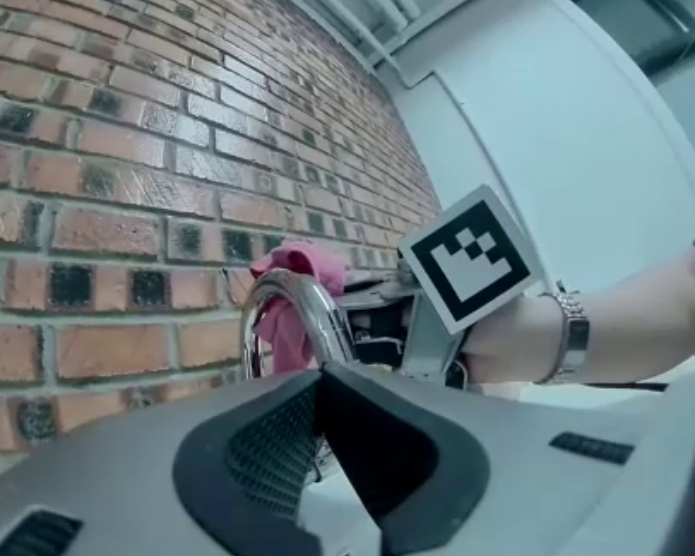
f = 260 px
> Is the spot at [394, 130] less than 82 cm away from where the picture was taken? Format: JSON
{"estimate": false}
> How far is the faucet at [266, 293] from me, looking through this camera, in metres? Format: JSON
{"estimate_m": 0.202}
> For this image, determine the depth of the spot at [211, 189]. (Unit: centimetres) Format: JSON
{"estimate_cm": 31.6}
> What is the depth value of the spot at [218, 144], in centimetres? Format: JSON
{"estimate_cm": 34.0}
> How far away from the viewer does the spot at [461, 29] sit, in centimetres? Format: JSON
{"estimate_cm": 129.1}
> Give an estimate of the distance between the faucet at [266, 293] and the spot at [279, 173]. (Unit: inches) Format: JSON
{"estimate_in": 12.7}
